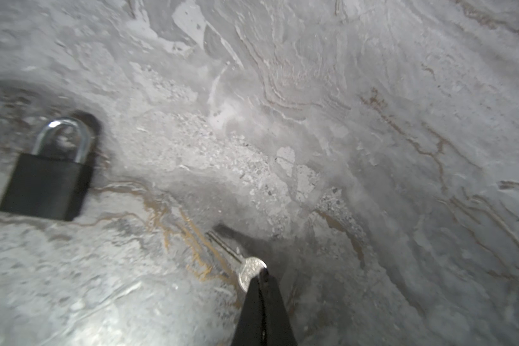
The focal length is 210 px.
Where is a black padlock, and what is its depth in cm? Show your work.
Pixel: (49, 184)
Endpoints: (36, 216), (73, 117)
Apparent size = √((73 − 36)² + (216 − 117)²) = 106 px
Physical size ≈ 5.3 cm
Depth = focal length × physical size ÷ apparent size = 210 × 5.3 ÷ 106 = 10.5 cm
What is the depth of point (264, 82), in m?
0.138
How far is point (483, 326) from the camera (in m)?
0.117
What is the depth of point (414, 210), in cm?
12.8
